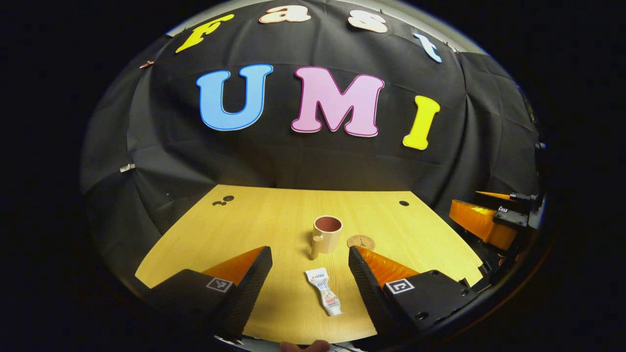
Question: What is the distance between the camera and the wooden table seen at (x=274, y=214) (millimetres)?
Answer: 563 mm

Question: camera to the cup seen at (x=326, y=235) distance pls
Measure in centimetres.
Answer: 36.2 cm

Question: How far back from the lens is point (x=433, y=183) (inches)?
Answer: 29.5 in

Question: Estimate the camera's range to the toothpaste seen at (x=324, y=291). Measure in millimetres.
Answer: 266 mm

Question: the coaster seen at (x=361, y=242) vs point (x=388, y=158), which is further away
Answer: point (x=388, y=158)

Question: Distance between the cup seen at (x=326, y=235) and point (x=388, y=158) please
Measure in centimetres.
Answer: 52.7 cm

